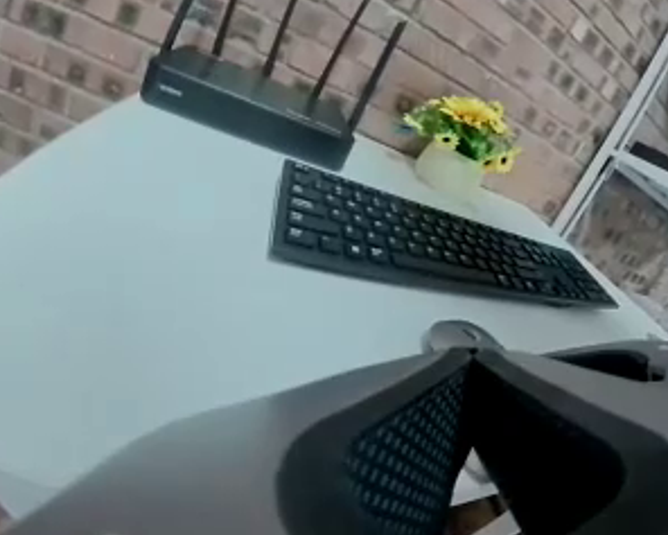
### Where along the depth axis is the spot at (251, 391), counting from the camera? Reply in plain English.
From the lens, the spot at (251, 391) is about 16.5 centimeters away.

### Where along the depth axis is the spot at (601, 319), counting from the camera? Reply in plain English.
From the lens, the spot at (601, 319) is about 36.0 centimeters away.

### Where along the depth axis is the spot at (267, 109), counting from the camera? Reply in plain English.
From the lens, the spot at (267, 109) is about 35.9 centimeters away.

